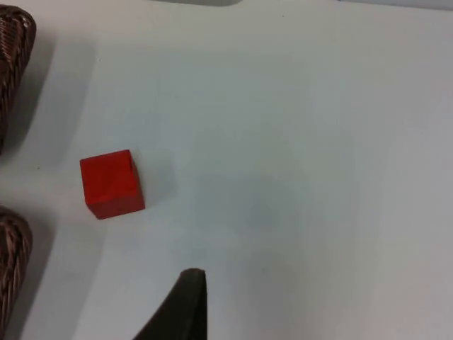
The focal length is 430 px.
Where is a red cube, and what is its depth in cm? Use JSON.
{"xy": [112, 190], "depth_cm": 41.3}
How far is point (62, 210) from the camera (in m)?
0.454
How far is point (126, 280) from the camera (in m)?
0.425
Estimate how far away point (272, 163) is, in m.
0.479
